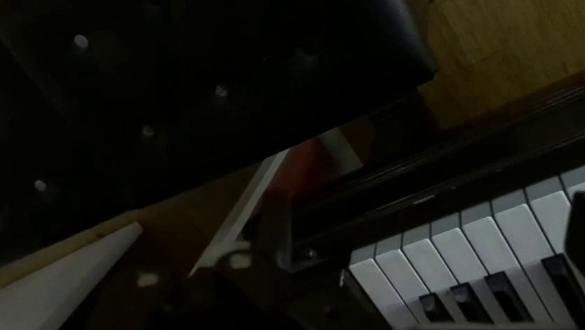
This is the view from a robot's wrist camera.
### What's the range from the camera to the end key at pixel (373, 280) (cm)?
Roughly 39.1 centimetres.

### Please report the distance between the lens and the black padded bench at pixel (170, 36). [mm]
The black padded bench at pixel (170, 36) sits about 644 millimetres away.

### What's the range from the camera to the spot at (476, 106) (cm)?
It's 106.2 centimetres away.

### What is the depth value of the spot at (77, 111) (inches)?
Somewhere near 28.9 inches.

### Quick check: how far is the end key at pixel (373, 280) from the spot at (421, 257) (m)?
Straight line: 0.044 metres.

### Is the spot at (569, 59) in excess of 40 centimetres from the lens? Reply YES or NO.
YES

